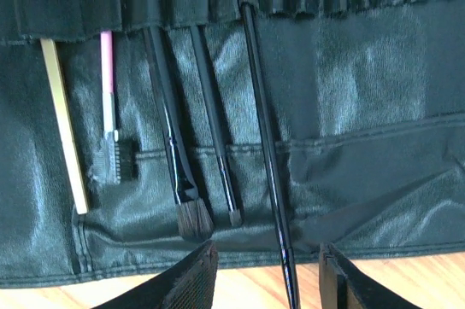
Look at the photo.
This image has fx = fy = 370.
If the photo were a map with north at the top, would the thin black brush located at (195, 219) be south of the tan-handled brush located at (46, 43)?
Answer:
yes
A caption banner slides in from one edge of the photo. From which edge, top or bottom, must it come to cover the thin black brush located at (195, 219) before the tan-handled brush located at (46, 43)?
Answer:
bottom
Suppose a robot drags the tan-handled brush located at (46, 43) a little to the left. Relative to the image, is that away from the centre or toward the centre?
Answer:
away from the centre
